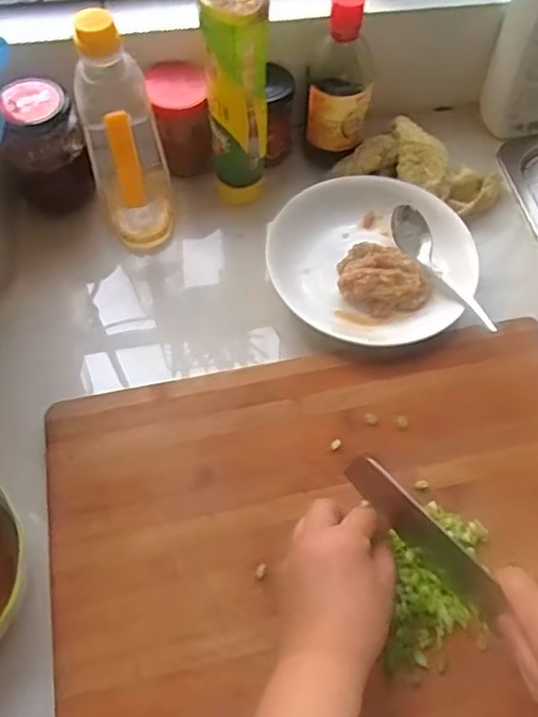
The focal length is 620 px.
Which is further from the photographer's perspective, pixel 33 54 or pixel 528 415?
pixel 33 54

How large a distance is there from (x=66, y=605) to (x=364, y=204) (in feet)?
1.544

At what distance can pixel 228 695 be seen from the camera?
440 millimetres

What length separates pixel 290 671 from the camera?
0.359 meters

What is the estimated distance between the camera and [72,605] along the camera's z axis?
457 mm

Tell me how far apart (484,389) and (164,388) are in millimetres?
282

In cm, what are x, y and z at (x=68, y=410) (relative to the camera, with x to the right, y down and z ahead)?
(-17.0, 4.4, 53.6)

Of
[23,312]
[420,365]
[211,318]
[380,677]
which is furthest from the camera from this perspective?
[211,318]

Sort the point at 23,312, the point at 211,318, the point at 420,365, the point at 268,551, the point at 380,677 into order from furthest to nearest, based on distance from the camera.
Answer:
the point at 211,318 > the point at 23,312 > the point at 420,365 > the point at 268,551 > the point at 380,677

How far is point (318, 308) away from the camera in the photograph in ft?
1.958

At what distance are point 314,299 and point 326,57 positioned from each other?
249mm

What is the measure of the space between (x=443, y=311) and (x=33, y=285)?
480 millimetres

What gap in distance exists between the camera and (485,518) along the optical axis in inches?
19.81

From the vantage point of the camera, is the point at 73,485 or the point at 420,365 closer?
the point at 73,485

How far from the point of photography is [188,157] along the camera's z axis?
659 millimetres

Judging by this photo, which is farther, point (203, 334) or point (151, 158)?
point (203, 334)

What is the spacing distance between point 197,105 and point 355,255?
0.220 metres

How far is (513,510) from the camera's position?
19.85 inches

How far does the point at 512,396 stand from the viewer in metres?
0.539

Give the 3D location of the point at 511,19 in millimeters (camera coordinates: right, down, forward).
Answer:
(257, -360, 643)

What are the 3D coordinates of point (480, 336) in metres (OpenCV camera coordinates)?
(0.196, -0.020, 0.570)

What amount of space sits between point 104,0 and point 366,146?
0.306 meters

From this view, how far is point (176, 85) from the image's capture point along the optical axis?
2.058 ft
